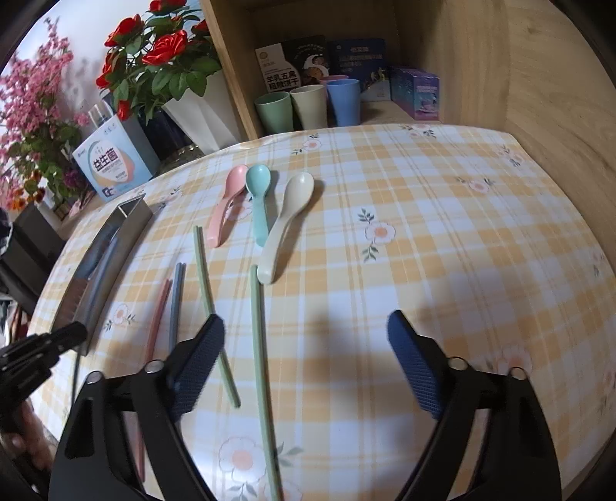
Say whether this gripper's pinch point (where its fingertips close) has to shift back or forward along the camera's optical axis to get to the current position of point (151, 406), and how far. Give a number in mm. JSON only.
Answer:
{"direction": "back", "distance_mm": 82}

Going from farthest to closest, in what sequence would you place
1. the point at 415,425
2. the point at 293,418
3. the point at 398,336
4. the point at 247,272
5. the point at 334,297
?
1. the point at 247,272
2. the point at 334,297
3. the point at 293,418
4. the point at 415,425
5. the point at 398,336

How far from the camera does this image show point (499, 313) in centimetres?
14.1

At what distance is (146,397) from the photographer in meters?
0.05

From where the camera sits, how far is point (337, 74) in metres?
0.49

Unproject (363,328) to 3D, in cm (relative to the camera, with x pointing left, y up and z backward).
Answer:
(-4.4, -5.4, -16.8)

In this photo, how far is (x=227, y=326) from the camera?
19.2 cm

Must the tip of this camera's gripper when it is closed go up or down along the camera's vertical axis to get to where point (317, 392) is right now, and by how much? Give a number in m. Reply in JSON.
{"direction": "down", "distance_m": 0.058}

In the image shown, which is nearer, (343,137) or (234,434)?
(234,434)

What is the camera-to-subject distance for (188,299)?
0.22 metres

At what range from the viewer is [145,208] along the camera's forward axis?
1.103ft

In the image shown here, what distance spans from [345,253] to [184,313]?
0.17 m

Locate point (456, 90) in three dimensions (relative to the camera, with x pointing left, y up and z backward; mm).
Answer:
(-300, 323, -308)

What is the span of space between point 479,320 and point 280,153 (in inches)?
14.31

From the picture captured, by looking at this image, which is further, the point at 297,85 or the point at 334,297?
the point at 297,85

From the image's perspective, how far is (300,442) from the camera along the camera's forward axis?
4.84 inches

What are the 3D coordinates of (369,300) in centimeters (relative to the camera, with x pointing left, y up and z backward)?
(-5.2, -3.6, -18.2)

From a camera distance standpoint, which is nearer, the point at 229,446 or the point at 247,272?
the point at 229,446

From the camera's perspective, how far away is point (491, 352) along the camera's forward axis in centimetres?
12.6

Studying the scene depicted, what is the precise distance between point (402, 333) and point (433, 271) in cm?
12.0

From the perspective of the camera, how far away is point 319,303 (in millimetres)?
190

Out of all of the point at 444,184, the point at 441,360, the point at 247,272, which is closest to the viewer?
the point at 441,360

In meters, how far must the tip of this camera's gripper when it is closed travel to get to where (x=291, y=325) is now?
0.06

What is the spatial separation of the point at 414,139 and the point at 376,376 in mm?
366

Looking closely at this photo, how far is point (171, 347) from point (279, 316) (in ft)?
0.36

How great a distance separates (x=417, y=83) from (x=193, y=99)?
0.45 metres

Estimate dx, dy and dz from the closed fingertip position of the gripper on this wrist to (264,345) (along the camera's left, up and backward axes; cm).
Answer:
(3.2, -3.4, -4.6)
